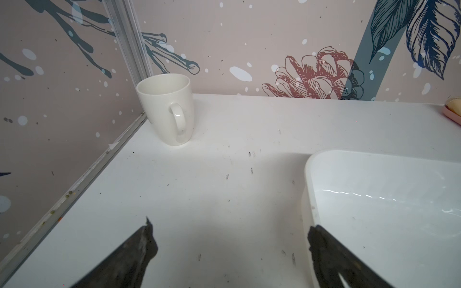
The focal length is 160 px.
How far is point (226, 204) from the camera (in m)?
0.216
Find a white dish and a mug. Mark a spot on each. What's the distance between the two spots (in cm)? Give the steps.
White dish: pixel (386, 201), depth ≈ 21.0 cm
Mug: pixel (167, 119), depth ≈ 24.9 cm
Gap across the image ≈ 31.8 cm
Depth gap = 24.9 - 21.0 = 3.9 cm
Distance = √(gap across the image² + depth gap²) = √(31.8² + 3.9²) = 32.0 cm
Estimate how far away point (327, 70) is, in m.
0.418
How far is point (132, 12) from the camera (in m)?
0.372
